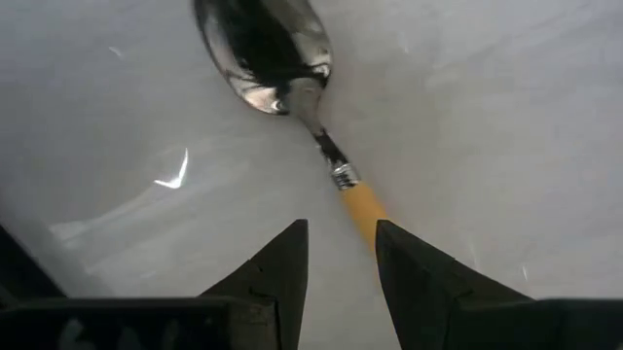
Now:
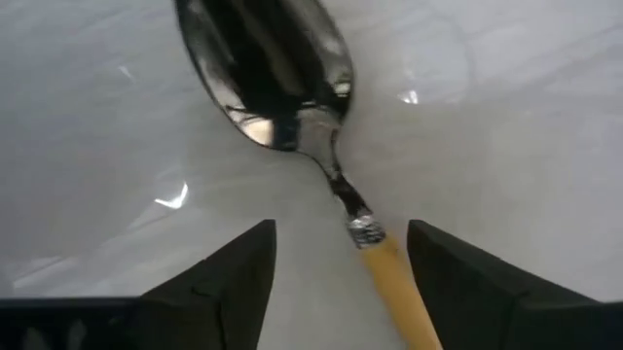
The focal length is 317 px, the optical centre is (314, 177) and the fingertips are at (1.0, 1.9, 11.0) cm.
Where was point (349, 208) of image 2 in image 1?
[330, 158]
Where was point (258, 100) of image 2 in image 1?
[255, 71]
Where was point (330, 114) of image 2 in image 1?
[315, 81]
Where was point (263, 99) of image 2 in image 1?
[260, 72]
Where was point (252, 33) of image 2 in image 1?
[252, 17]
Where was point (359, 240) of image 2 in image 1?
[340, 183]
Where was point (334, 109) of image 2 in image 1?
[318, 77]
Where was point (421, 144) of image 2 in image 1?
[388, 104]
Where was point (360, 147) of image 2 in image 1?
[339, 108]
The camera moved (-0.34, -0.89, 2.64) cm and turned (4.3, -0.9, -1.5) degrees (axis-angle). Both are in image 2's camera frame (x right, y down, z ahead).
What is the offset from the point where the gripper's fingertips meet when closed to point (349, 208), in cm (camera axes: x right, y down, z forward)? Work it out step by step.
In image 1: (330, 158)
Lens distortion: small
Without the rotation = (330, 158) rotated by (-4.3, 0.9, 1.5) degrees = (335, 182)
Parallax in y = 182 - 208 = -26 px
Pixels from centre = 182 - 177 = 5 px
Depth = (focal length · move down - pixels from centre · move ahead) / parallax = (317 · (-0.89) - 5 · 2.64) / (-26) = (-282.13 - 13.2) / (-26) = -295.33 / (-26) = 11.4 cm
Right of the camera = (x - centre x) · depth / focal length = (349 - 314) · 11.4 / 317 = 1.3 cm
Down from the camera = (y - centre y) · depth / focal length = (208 - 177) · 11.4 / 317 = 1.1 cm
From the fingertips = (right, down, depth) - fingertips = (1.3, 1.1, 11.4) - (1.0, 1.9, 11.0) = (0.3, -0.8, 0.4) cm
Would the fingertips close on that exact spot? maybe
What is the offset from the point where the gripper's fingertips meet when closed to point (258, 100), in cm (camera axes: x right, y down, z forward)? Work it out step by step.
In image 1: (255, 71)
Lens distortion: small
Without the rotation = (255, 71) rotated by (-4.3, 0.9, 1.5) degrees = (264, 96)
Parallax in x = 264 - 258 = 6 px, too small to triangulate
Estimated depth ≈ 10.2 cm
Right of the camera = (x - centre x) · depth / focal length = (258 - 314) · 10.2 / 317 = -1.8 cm
Down from the camera = (y - centre y) · depth / focal length = (100 - 177) · 10.2 / 317 = -2.5 cm
From the fingertips = (right, down, depth) - fingertips = (-1.8, -2.5, 10.2) - (1.0, 1.9, 11.0) = (-2.8, -4.4, -0.8) cm
Would the fingertips close on that exact spot? no
